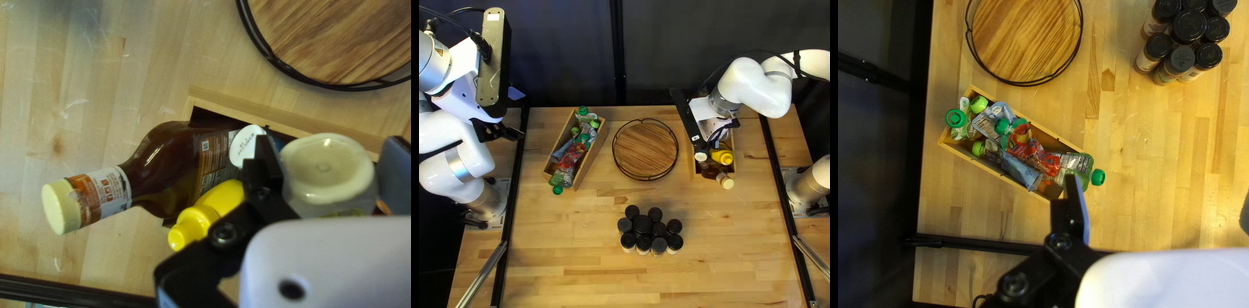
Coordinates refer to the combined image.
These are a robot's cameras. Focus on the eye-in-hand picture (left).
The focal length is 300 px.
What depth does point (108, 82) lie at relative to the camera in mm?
322

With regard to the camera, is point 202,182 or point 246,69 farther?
point 246,69

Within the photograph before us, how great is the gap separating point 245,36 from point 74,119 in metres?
0.207

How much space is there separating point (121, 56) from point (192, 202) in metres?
0.169

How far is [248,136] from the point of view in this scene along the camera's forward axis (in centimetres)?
26.3

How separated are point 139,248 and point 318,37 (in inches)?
12.99

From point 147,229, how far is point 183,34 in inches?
9.57

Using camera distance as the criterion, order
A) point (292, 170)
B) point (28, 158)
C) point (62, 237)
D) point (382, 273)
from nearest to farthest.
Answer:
point (382, 273) → point (292, 170) → point (28, 158) → point (62, 237)

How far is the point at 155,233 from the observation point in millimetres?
393

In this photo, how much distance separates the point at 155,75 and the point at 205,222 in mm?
169

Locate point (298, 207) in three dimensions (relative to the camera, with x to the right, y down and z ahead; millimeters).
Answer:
(47, 27, 151)

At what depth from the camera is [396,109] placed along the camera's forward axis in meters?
0.352

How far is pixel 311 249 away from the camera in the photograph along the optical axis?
0.082m

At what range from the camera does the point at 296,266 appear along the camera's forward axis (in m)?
0.078

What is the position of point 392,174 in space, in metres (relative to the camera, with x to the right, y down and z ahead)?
(0.091, 0.010, 0.145)

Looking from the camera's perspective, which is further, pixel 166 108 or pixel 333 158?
pixel 166 108

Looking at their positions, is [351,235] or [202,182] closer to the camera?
[351,235]

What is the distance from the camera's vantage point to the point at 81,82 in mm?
320

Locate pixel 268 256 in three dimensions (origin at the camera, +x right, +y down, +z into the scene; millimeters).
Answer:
(17, 28, 82)

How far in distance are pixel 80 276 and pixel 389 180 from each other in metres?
0.400

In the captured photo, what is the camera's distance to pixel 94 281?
1.361ft

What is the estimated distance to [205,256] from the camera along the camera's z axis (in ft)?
0.340

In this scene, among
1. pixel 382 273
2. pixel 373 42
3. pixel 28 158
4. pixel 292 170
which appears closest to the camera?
pixel 382 273
